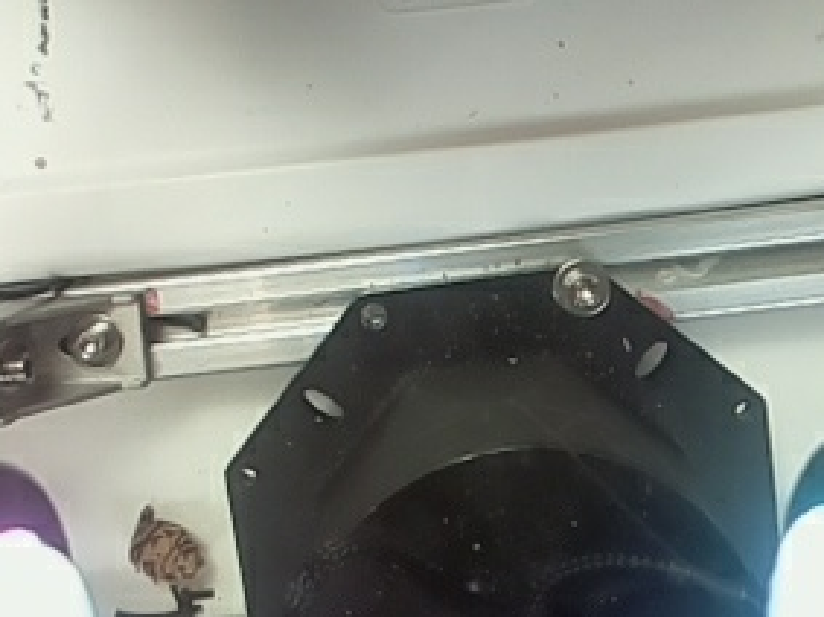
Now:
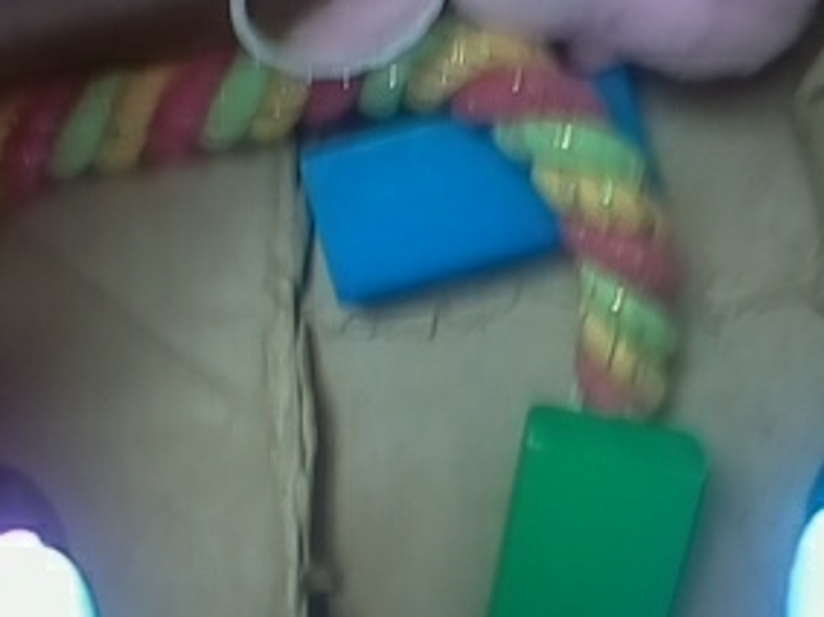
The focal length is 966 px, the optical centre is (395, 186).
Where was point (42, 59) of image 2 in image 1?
out of view
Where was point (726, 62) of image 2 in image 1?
out of view
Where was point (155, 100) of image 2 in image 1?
out of view
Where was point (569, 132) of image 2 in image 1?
out of view
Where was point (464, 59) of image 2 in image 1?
out of view
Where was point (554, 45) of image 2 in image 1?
out of view
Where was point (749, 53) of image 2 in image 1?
out of view
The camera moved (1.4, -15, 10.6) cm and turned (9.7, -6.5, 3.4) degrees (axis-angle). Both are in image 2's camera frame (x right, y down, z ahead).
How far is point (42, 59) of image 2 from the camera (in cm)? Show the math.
In image 1: out of view, so can't triangulate
Depth: about 19.2 cm
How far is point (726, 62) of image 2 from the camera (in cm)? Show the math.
In image 1: out of view, so can't triangulate
Depth: about 15.5 cm
